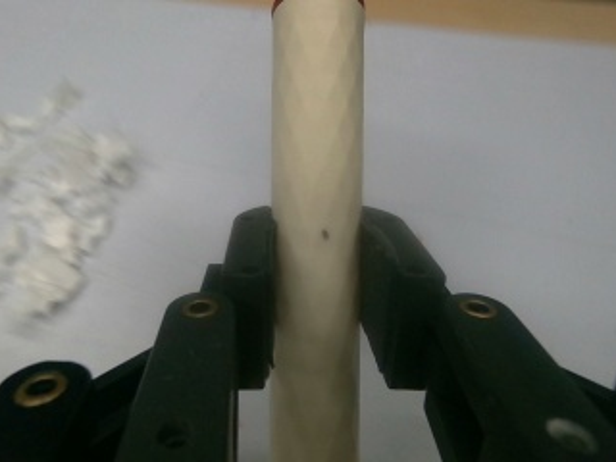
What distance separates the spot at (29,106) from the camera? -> around 9.6 inches
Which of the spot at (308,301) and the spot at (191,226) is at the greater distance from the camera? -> the spot at (191,226)
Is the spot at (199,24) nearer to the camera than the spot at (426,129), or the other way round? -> the spot at (426,129)
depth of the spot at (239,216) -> around 4.1 inches
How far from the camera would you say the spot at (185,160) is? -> around 8.6 inches
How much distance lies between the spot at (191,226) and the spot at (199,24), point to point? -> around 6.9 inches
